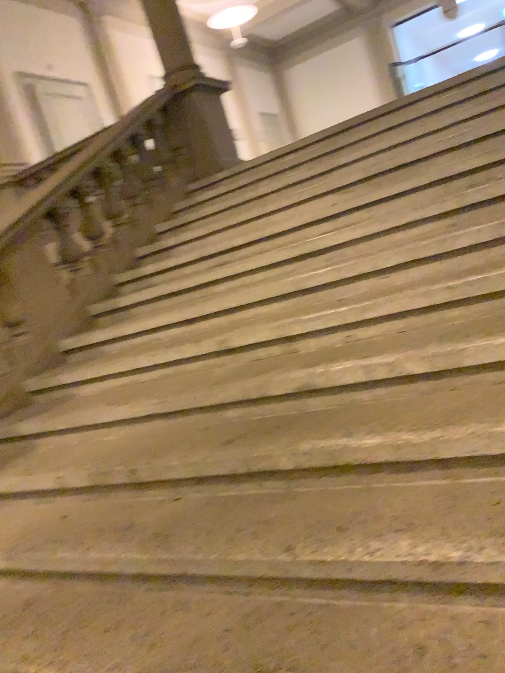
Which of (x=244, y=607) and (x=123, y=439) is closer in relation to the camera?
(x=244, y=607)

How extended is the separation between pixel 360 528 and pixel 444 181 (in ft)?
6.72

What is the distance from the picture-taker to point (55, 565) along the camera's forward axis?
2068 mm

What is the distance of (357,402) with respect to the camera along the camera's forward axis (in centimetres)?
194

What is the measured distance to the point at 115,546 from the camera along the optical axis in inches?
75.9

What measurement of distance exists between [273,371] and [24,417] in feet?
4.98

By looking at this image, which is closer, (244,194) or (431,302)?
(431,302)

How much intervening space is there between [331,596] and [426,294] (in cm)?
121

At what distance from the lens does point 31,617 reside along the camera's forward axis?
72.9 inches

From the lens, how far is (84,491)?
7.48 ft

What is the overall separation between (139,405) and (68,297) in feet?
4.33

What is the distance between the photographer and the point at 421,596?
54.5 inches

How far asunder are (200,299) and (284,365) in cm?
103

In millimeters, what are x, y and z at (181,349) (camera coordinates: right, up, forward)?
(-355, -104, 2863)

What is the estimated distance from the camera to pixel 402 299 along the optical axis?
7.43ft

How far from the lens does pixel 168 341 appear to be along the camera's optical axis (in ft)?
9.82

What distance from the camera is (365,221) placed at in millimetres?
2904

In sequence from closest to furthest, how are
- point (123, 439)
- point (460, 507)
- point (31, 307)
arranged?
point (460, 507) → point (123, 439) → point (31, 307)

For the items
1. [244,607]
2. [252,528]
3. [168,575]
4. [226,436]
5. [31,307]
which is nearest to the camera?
[244,607]

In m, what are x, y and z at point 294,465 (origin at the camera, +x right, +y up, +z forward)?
(0.14, -0.45, 1.86)

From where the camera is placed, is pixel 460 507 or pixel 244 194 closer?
pixel 460 507

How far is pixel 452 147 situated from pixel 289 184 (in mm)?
1173

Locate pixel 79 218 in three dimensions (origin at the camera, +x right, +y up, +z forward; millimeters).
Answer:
(-1192, 768, 3889)
